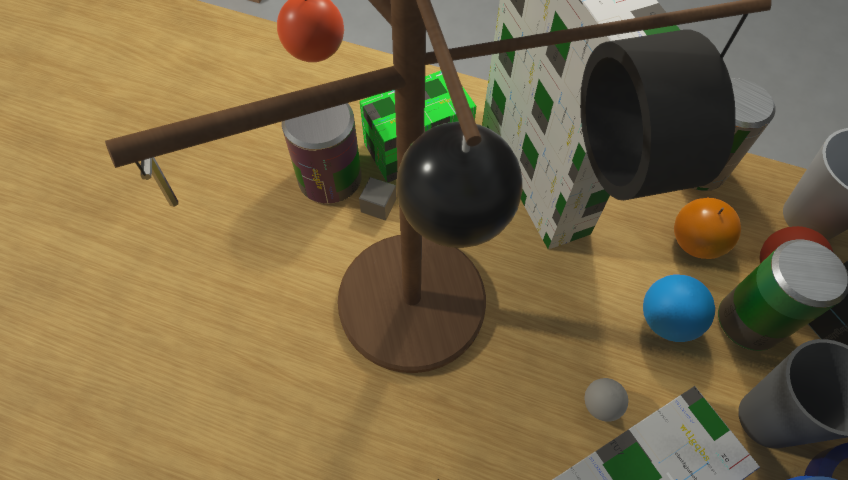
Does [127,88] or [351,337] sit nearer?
[351,337]

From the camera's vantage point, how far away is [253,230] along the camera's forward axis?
27.69 inches

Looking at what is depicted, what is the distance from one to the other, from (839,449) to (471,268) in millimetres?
376

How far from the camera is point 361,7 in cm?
185.1

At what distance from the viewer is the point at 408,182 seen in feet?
0.881

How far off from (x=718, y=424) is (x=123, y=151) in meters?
0.533

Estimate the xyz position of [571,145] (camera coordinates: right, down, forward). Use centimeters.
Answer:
(13.1, -8.4, 56.2)

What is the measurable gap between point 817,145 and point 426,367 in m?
1.474

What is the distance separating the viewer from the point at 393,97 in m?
0.698

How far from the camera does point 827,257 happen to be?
1.829 ft

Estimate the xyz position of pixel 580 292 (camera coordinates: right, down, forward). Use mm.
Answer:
(166, 56, 672)

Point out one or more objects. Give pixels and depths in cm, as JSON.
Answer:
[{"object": "hex key", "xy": [159, 177], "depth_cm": 34.0}]

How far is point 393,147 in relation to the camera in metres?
0.683

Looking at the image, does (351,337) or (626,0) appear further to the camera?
(351,337)

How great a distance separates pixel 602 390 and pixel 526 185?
23.4 centimetres

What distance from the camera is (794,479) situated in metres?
0.499

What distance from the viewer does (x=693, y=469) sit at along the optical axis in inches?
21.70

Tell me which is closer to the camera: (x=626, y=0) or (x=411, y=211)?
(x=411, y=211)
